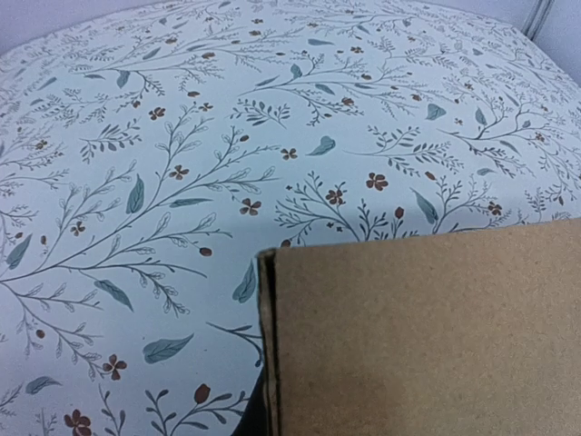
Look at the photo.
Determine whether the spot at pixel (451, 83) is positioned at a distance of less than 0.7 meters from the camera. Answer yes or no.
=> Yes.
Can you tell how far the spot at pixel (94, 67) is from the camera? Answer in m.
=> 0.303 meters.
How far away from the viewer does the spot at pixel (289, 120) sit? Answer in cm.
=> 25.0 centimeters.
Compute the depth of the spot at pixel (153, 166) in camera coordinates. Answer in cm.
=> 22.0 centimeters.
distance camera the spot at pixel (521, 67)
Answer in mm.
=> 368 millimeters.
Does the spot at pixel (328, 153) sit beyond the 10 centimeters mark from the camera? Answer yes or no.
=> Yes.
